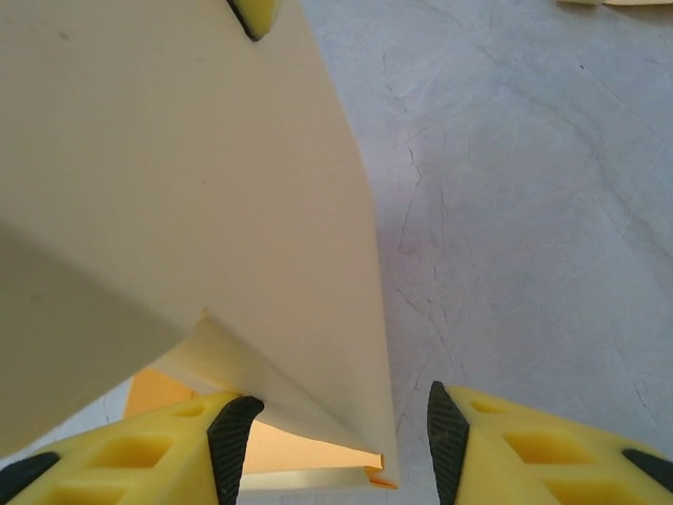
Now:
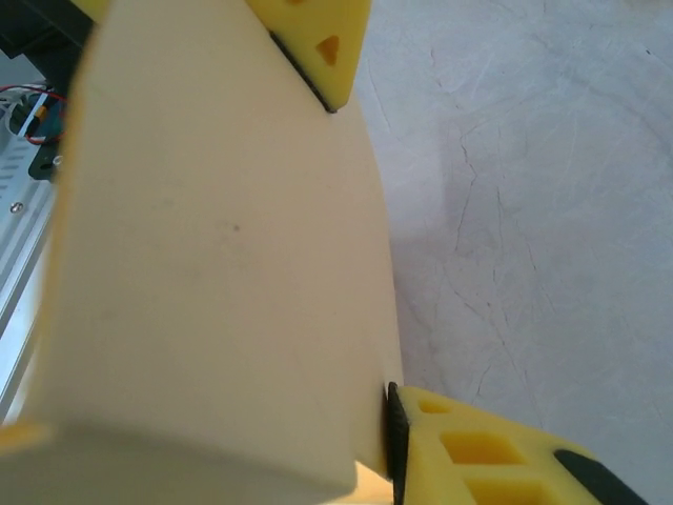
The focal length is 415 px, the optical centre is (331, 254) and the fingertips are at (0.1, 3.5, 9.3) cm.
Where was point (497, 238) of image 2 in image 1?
[439, 237]
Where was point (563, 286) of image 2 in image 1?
[499, 283]
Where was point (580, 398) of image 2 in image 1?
[512, 390]
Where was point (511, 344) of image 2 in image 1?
[449, 339]
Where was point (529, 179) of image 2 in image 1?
[471, 181]
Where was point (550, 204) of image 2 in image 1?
[490, 205]
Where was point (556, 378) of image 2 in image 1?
[490, 371]
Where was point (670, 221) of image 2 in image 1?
[598, 223]
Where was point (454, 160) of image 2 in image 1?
[401, 162]
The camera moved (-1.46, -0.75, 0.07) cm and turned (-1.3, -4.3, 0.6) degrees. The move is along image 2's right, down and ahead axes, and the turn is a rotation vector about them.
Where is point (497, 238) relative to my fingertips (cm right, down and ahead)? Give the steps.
Match in image 1: (439, 237)
Lens distortion: small
With the camera's turn undone = (439, 237) rotated by (1.3, 4.3, -0.6) degrees = (473, 226)
Parallax in x = 473 - 497 = -24 px
Pixels from centre = 473 - 331 = 142 px
Depth = (focal length · move right - pixels from centre · move ahead) / parallax = (415 · (-1.46) - 142 · 0.07) / (-24) = (-605.9 - 9.94) / (-24) = -615.84 / (-24) = 25.7 cm
Right of the camera = (x - centre x) · depth / focal length = (497 - 331) · 25.7 / 415 = 10.3 cm
Down from the camera = (y - centre y) · depth / focal length = (238 - 254) · 25.7 / 415 = -1.0 cm
From the fingertips = (right, down, depth) - fingertips = (10.3, -1.0, 25.7) - (0.1, 3.5, 9.3) = (10.2, -4.5, 16.4) cm
If I closed now, would that point be between the fingertips? no
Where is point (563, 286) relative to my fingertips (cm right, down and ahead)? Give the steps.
Match in image 1: (499, 283)
Lens distortion: small
With the camera's turn undone = (499, 283) rotated by (1.3, 4.3, -0.6) degrees = (536, 272)
Parallax in x = 536 - 563 = -27 px
Pixels from centre = 536 - 331 = 205 px
Depth = (focal length · move right - pixels from centre · move ahead) / parallax = (415 · (-1.46) - 205 · 0.07) / (-27) = (-605.9 - 14.35) / (-27) = -620.25 / (-27) = 23.0 cm
Right of the camera = (x - centre x) · depth / focal length = (563 - 331) · 23.0 / 415 = 12.9 cm
Down from the camera = (y - centre y) · depth / focal length = (286 - 254) · 23.0 / 415 = 1.8 cm
From the fingertips = (right, down, depth) - fingertips = (12.9, 1.8, 23.0) - (0.1, 3.5, 9.3) = (12.8, -1.7, 13.7) cm
If I closed now, would that point be between the fingertips? no
